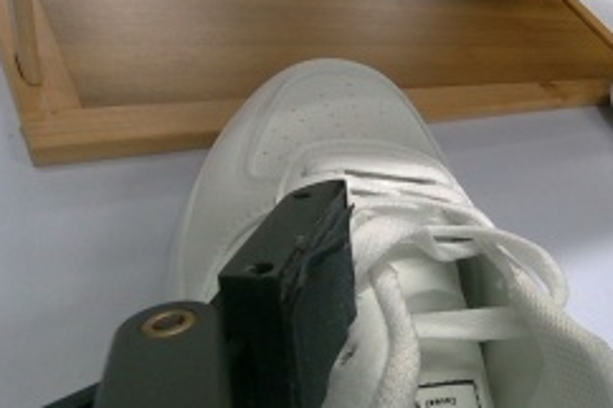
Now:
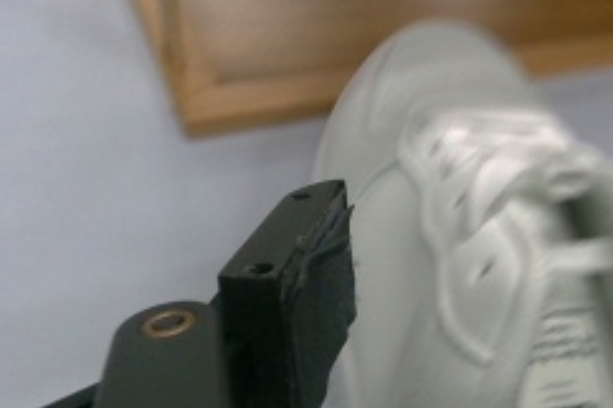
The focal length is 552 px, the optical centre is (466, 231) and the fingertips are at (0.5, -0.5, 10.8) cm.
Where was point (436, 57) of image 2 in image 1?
[334, 93]
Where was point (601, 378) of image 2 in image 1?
out of view
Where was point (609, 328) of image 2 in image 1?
[492, 400]
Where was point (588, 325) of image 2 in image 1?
[469, 398]
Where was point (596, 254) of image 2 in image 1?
[484, 319]
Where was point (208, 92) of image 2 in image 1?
[68, 115]
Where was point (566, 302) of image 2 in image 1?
[448, 372]
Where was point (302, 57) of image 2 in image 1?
[185, 82]
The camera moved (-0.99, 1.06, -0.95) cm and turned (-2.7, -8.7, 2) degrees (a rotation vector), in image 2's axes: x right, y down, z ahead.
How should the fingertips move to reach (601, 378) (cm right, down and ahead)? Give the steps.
In image 1: out of view, so can't triangulate
Depth ≈ 15.5 cm
Right of the camera = (x - centre x) × depth / focal length = (601 - 466) × 15.5 / 552 = 3.8 cm
Down from the camera = (y - centre y) × depth / focal length = (378 - 231) × 15.5 / 552 = 4.1 cm
From the fingertips = (right, down, depth) - fingertips = (3.8, 4.1, 15.5) - (0.5, -0.5, 10.8) = (3.3, 4.6, 4.7) cm
If I closed now, would that point be between the fingertips? no
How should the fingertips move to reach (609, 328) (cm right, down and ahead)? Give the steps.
In image 1: (492, 400)
Lens distortion: small
With the camera's turn undone = (492, 400) rotated by (2.7, 8.7, -2) degrees = (582, 372)
Parallax in y = 372 - 328 = 44 px
Pixels from centre = 372 - 231 = 141 px
Depth = (focal length × move down - pixels from centre × move ahead) / parallax = (552 × 1.06 - 141 × (-0.95)) / 44 = (585.12 - (-133.95)) / 44 = 719.07 / 44 = 16.3 cm
Right of the camera = (x - centre x) × depth / focal length = (609 - 466) × 16.3 / 552 = 4.2 cm
Down from the camera = (y - centre y) × depth / focal length = (328 - 231) × 16.3 / 552 = 2.9 cm
From the fingertips = (right, down, depth) - fingertips = (4.2, 2.9, 16.3) - (0.5, -0.5, 10.8) = (3.7, 3.4, 5.5) cm
If I closed now, would that point be between the fingertips? no
